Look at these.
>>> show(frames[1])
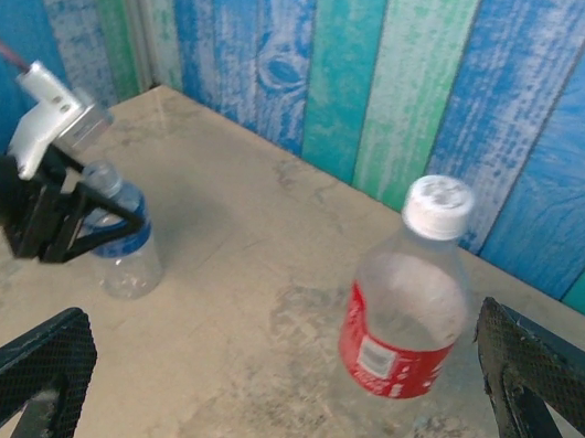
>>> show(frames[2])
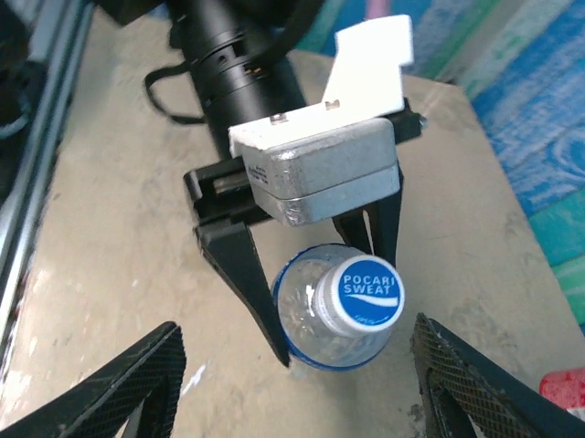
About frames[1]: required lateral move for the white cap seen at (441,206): right
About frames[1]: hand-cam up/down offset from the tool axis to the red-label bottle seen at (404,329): 0.115 m down
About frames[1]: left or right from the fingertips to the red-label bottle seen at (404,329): right
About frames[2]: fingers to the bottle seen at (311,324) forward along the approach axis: 0.055 m
